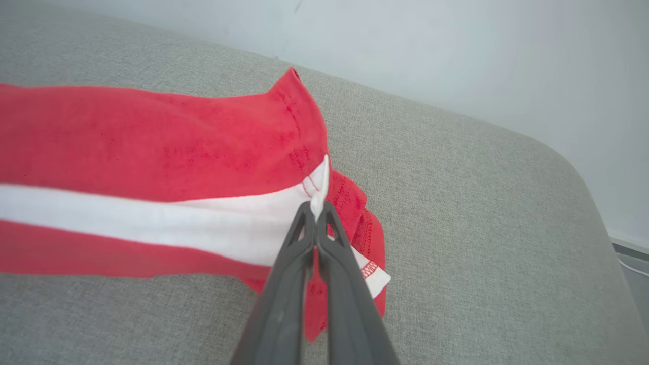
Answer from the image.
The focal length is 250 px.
By my estimate, the surface at x=511, y=190 is 23.0 cm from the camera.
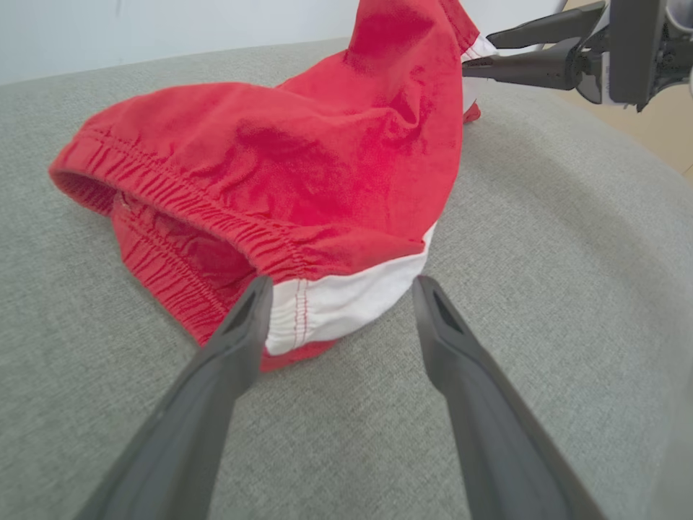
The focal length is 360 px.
By my estimate, the elastic waistband at x=180, y=199 is 12.0 cm from the camera.
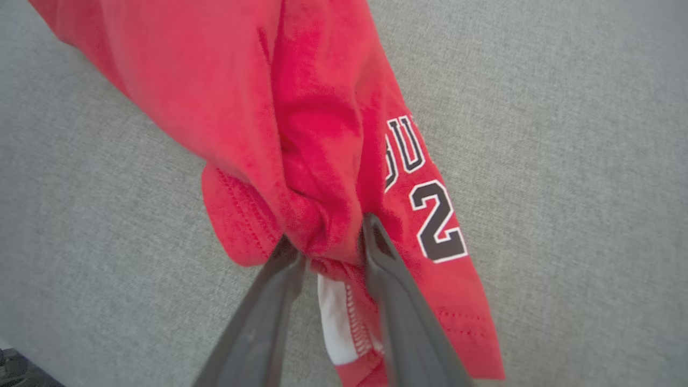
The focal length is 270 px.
By my estimate, the surface at x=69, y=25 is 11.9 cm from the camera.
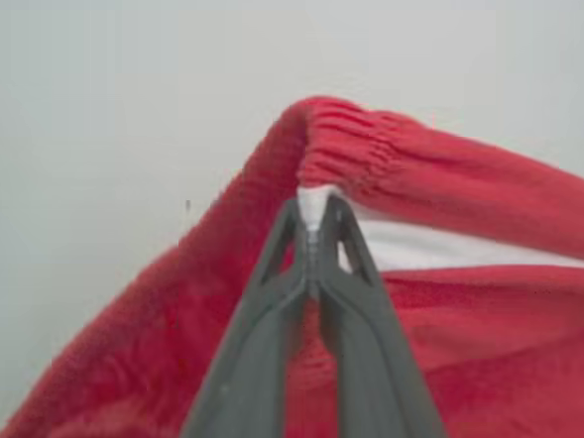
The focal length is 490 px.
By my estimate, the surface at x=16, y=381 is 34.0 cm from the camera.
